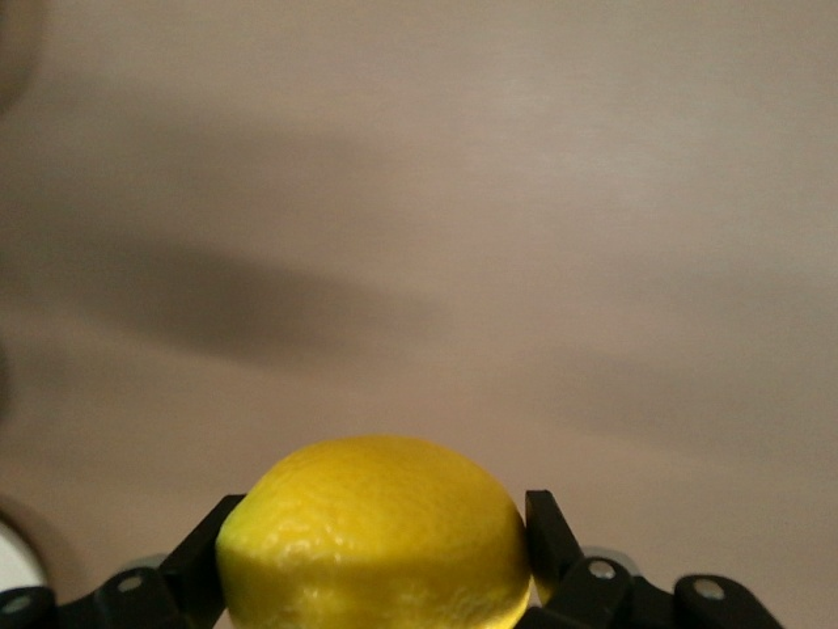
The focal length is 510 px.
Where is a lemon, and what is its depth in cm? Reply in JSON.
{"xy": [380, 531], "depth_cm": 11.5}
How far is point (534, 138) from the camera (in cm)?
31.0
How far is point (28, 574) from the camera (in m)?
0.378
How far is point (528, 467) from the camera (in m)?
0.391
